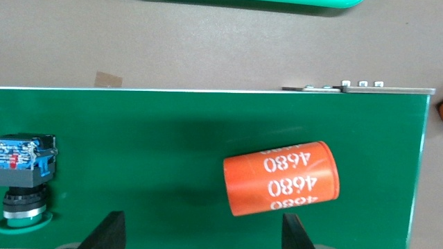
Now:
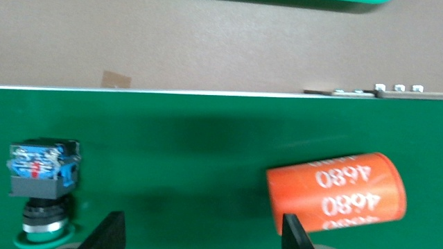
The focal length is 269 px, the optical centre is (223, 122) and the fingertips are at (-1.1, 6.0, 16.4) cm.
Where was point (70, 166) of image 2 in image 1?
[47, 158]
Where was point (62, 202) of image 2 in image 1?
[40, 191]
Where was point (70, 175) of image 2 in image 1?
[47, 166]
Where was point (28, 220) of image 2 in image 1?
[8, 207]
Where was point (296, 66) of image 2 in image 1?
[274, 65]
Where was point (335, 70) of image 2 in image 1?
[310, 68]
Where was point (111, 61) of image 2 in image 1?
[104, 62]
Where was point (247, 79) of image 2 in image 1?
[229, 78]
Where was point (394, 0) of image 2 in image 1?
[360, 4]
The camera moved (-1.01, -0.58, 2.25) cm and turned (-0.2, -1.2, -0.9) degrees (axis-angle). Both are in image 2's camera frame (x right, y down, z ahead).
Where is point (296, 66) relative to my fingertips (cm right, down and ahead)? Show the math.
Match in image 1: (274, 65)
Lens distortion: small
Corrected for the turn = (274, 65) rotated by (0.2, 1.2, 0.9) degrees = (281, 65)
Parallax in x = 281 - 296 = -15 px
Pixels from centre = 281 - 223 = 58 px
Depth = (focal length · move right - pixels from centre · move ahead) / parallax = (269 · (-1.01) - 58 · 2.25) / (-15) = (-271.69 - 130.5) / (-15) = -402.19 / (-15) = 26.8 cm
Right of the camera = (x - centre x) · depth / focal length = (296 - 223) · 26.8 / 269 = 7.3 cm
Down from the camera = (y - centre y) · depth / focal length = (66 - 122) · 26.8 / 269 = -5.6 cm
Offset = (right, down, depth) - fingertips = (7.3, -5.6, 26.8) - (-1.1, 6.0, 16.4) = (8.4, -11.6, 10.4) cm
Is that point where the fingertips would close? no
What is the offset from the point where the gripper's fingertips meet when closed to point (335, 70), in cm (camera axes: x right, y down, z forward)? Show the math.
Match in image 1: (310, 68)
Lens distortion: small
Corrected for the turn = (310, 68) rotated by (0.2, 1.2, 0.9) degrees = (317, 68)
Parallax in x = 317 - 335 = -18 px
Pixels from centre = 317 - 223 = 94 px
Depth = (focal length · move right - pixels from centre · move ahead) / parallax = (269 · (-1.01) - 94 · 2.25) / (-18) = (-271.69 - 211.5) / (-18) = -483.19 / (-18) = 26.8 cm
Right of the camera = (x - centre x) · depth / focal length = (335 - 223) · 26.8 / 269 = 11.2 cm
Down from the camera = (y - centre y) · depth / focal length = (70 - 122) · 26.8 / 269 = -5.2 cm
Offset = (right, down, depth) - fingertips = (11.2, -5.2, 26.8) - (-1.1, 6.0, 16.4) = (12.3, -11.2, 10.4) cm
Is that point where the fingertips would close? no
